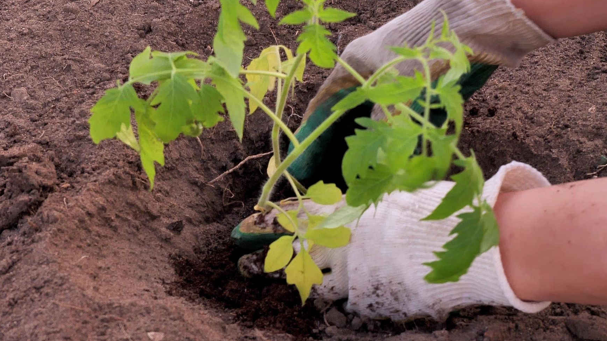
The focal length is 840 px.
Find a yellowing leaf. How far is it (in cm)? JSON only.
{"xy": [262, 79], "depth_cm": 55.5}
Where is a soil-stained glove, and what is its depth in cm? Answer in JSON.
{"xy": [405, 256], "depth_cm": 53.2}
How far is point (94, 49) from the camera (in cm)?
72.5
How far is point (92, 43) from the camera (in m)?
0.731
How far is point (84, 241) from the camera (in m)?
0.569
